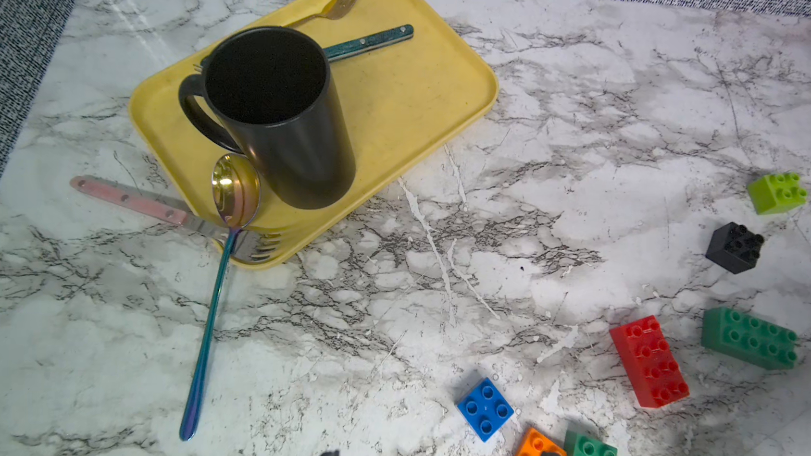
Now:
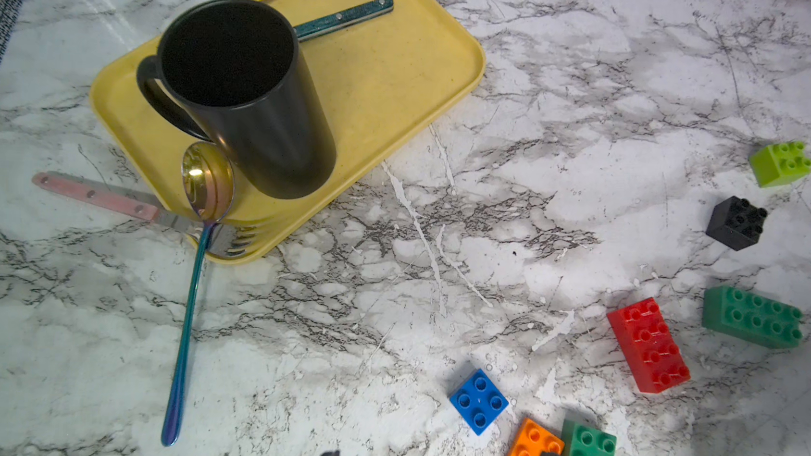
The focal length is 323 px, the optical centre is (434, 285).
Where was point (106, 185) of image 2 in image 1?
[138, 190]
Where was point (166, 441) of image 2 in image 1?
[184, 436]
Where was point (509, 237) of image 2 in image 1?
[517, 253]
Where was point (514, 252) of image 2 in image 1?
[521, 268]
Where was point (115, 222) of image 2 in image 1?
[145, 225]
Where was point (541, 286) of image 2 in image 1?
[546, 301]
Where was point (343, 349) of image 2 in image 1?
[355, 353]
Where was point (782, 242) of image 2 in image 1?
[778, 268]
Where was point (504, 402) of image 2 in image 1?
[509, 411]
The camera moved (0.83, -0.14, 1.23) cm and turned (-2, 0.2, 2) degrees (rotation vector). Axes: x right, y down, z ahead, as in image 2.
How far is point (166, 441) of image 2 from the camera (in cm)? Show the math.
Match in image 1: (184, 436)
Lens distortion: small, but non-square pixels can throw off triangulation
Estimated depth ≈ 22.5 cm
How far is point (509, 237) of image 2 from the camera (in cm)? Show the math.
Match in image 1: (517, 253)
Lens distortion: small
With the camera's turn undone = (517, 253) rotated by (2, -0.2, -2) degrees = (515, 239)
Parallax in x = 515 - 509 = 6 px, too small to triangulate
Estimated depth ≈ 27.4 cm
